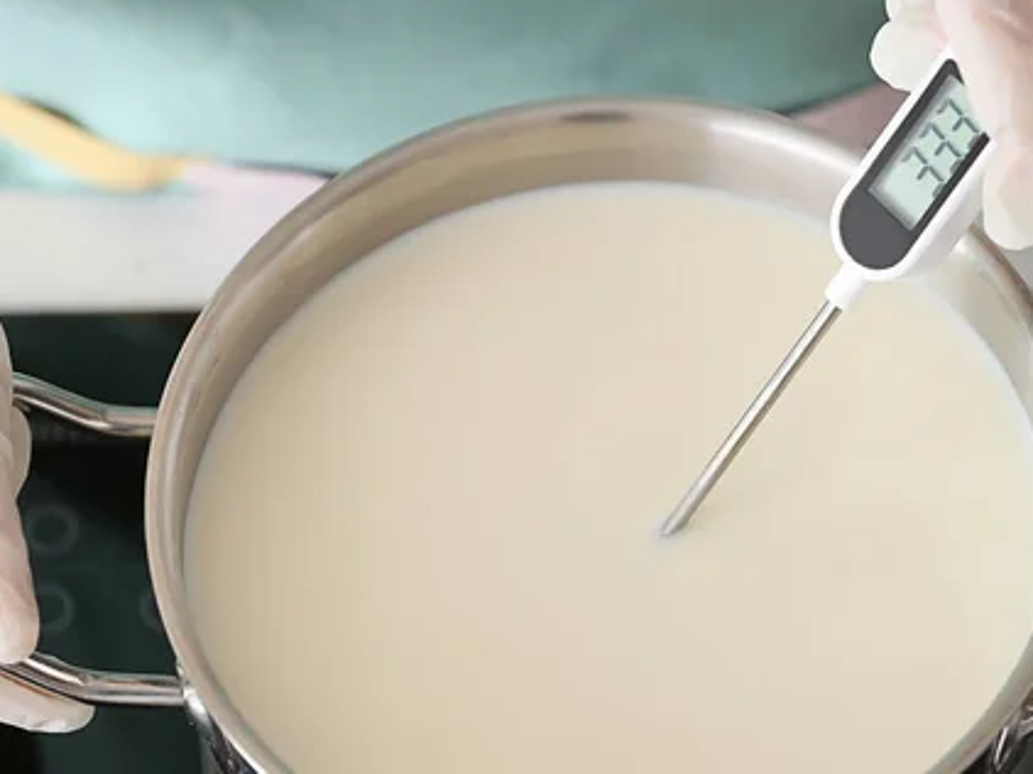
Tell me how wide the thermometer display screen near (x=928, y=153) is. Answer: About 0.016 m
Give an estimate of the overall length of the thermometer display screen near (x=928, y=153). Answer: About 0.036 m
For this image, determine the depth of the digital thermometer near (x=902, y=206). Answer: About 0.645 m
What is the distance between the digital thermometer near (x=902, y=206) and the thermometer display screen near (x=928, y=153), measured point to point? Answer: About 0.014 m
